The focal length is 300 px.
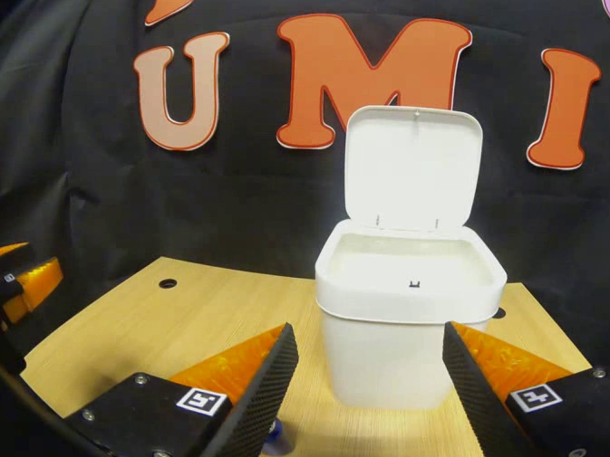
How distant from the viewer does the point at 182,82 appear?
1.730 ft

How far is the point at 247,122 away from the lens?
543 millimetres

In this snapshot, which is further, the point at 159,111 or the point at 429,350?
the point at 159,111

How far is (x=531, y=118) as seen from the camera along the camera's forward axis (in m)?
0.378

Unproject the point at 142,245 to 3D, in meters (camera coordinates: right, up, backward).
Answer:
(-0.504, -0.069, -0.796)

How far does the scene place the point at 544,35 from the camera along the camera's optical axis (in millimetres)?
276

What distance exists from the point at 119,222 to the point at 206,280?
1.218 ft

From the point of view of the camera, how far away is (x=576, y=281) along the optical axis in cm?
48.8

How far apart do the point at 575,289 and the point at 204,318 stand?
903 mm

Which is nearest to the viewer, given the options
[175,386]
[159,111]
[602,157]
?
[175,386]

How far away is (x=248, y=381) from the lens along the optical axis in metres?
0.097

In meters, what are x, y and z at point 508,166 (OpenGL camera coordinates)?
(0.384, 0.130, -0.447)

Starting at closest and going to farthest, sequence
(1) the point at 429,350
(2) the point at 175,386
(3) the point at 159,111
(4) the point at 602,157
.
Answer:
1. (2) the point at 175,386
2. (1) the point at 429,350
3. (4) the point at 602,157
4. (3) the point at 159,111

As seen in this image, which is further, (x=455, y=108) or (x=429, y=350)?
(x=455, y=108)

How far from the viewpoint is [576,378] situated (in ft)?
0.167

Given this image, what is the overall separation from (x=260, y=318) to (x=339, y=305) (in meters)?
0.383

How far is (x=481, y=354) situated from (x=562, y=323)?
0.783 meters

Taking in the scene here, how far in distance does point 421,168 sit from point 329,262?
0.197 metres

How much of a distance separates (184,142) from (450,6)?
24.83 inches

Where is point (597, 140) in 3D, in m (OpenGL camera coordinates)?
(0.588, 0.196, -0.339)

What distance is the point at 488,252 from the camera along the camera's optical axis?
0.292 meters

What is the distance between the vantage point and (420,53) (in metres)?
0.378
